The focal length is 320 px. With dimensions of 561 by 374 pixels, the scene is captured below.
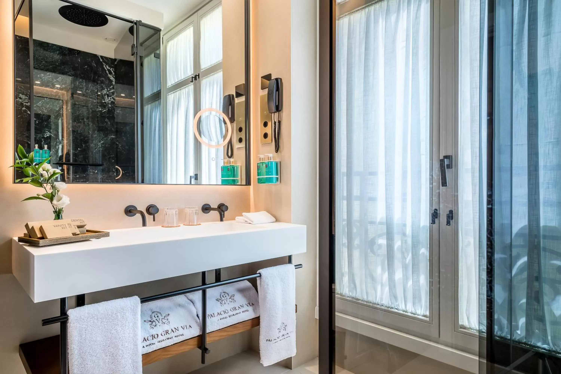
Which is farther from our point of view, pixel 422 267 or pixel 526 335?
pixel 422 267

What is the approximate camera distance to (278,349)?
159cm

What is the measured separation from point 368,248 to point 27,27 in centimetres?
184

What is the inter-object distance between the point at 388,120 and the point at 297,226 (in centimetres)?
71

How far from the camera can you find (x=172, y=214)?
1.72 metres

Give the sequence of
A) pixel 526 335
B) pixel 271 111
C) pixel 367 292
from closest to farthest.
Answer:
pixel 526 335 < pixel 367 292 < pixel 271 111

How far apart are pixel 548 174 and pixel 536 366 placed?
617 millimetres

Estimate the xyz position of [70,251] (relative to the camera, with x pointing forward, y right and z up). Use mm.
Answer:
(1055, -682, -208)

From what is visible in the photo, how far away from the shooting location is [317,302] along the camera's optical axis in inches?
79.4

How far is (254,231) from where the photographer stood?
1.54m

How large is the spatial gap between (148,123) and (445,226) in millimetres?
1504

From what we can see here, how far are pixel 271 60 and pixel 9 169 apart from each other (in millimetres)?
1460

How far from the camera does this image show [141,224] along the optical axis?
1678 millimetres

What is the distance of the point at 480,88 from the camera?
1.17m

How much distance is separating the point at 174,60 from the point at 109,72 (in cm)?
36

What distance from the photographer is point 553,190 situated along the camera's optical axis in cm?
102

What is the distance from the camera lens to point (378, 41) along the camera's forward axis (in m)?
1.58

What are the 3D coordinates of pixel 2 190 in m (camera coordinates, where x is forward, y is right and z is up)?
(1.32, -1.13, -0.01)

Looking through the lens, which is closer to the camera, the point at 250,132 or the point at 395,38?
the point at 395,38

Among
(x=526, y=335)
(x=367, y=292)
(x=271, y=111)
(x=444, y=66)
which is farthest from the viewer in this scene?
(x=271, y=111)

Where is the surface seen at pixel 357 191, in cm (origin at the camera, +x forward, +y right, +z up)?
(168, 40, -2)

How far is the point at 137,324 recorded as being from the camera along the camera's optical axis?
3.89 ft

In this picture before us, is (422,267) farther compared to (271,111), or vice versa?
(271,111)
